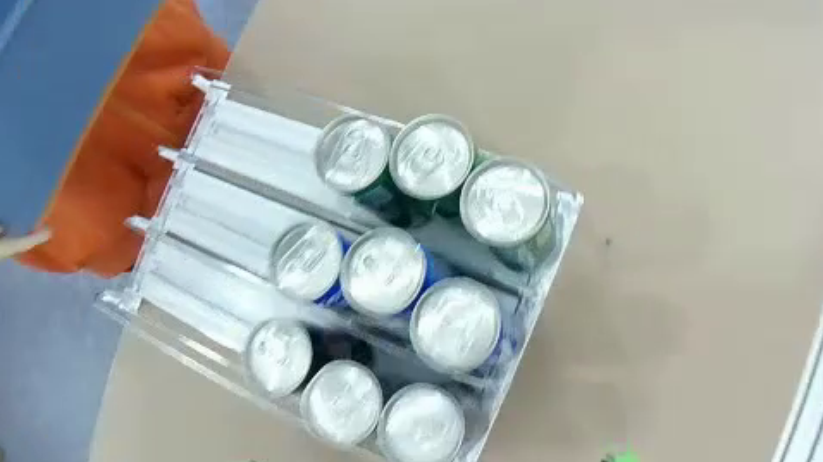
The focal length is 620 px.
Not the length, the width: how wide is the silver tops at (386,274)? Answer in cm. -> 5.1
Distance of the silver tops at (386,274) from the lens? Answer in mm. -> 366
